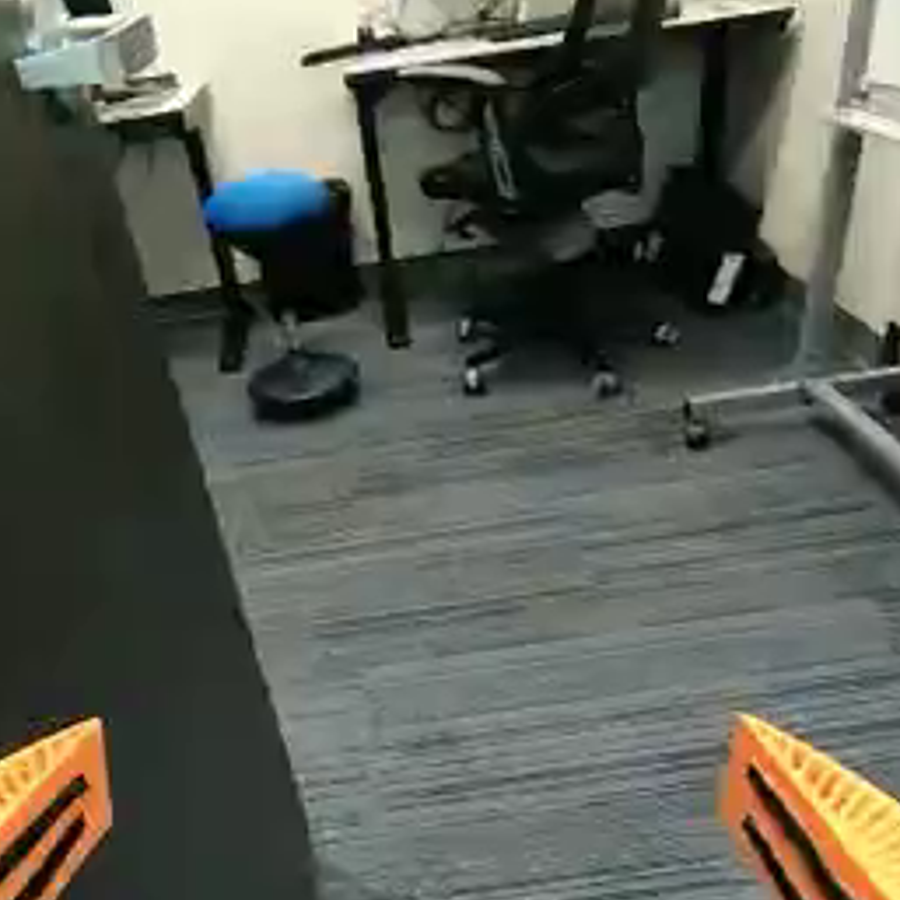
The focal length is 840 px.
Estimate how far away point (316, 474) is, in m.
2.108
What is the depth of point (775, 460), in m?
1.876
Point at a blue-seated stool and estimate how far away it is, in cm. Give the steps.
Position in the image: (281, 218)
Edges: (269, 174), (330, 412)
Apparent span = √((330 - 269)² + (412 - 174)²) = 246 px
Physical span ≈ 62.1 cm
Depth = focal length × physical span / apparent span = 840 × 62.1 / 246 = 212.0 cm
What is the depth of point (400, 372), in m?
2.540
